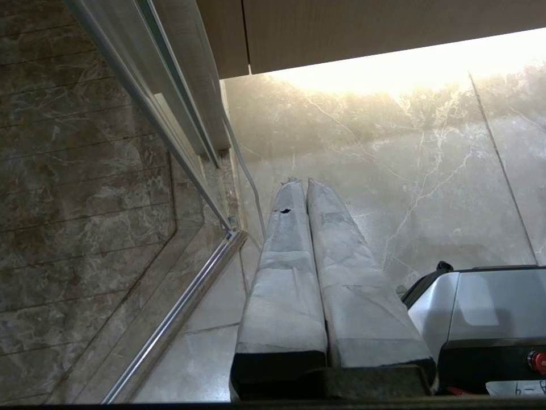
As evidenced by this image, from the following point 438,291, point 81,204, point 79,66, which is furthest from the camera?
point 79,66

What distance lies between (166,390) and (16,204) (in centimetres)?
48.5

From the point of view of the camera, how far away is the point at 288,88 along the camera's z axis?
2.783 ft

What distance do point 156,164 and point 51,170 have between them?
0.724ft

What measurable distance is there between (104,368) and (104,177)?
0.375 meters

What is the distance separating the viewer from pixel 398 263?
73.7 cm

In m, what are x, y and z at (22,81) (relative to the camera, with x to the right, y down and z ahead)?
(-0.575, -0.283, 0.830)

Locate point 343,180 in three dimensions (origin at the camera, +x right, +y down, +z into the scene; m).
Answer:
(0.146, -0.051, 0.787)

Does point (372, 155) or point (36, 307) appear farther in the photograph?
point (372, 155)

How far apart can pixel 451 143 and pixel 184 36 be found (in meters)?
0.625

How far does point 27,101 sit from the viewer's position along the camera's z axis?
816 millimetres

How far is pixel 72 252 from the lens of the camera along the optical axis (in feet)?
2.328

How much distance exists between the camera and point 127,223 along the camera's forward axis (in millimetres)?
735

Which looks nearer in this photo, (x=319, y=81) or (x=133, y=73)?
(x=133, y=73)

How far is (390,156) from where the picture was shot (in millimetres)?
800

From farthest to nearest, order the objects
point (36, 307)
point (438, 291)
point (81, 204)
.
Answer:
point (81, 204)
point (36, 307)
point (438, 291)

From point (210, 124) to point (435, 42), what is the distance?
40.2cm

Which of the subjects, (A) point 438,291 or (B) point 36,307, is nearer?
(A) point 438,291

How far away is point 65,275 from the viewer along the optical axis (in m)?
0.694

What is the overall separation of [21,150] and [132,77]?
71.0cm

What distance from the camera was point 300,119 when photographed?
32.56 inches

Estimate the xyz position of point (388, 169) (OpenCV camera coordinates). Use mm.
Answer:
(245, -74, 792)

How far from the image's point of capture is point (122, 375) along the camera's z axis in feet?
2.090
